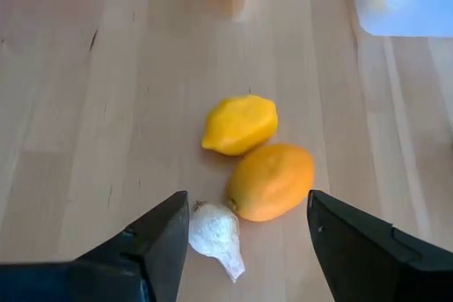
Check whether the yellow lemon at (239, 123) measures more than 90 mm from side to side. (yes/no)
Answer: no
Not the pixel distance, the real one: how far is the yellow lemon at (239, 123) from the orange lemon at (270, 181)? Report lengths in mm. Roughly is fine.
Answer: approx 54 mm
What's the z-distance of the garlic bulb at (215, 232) from the camera? Report lengths in mm. Roughly is fine.
Answer: 208 mm or so.
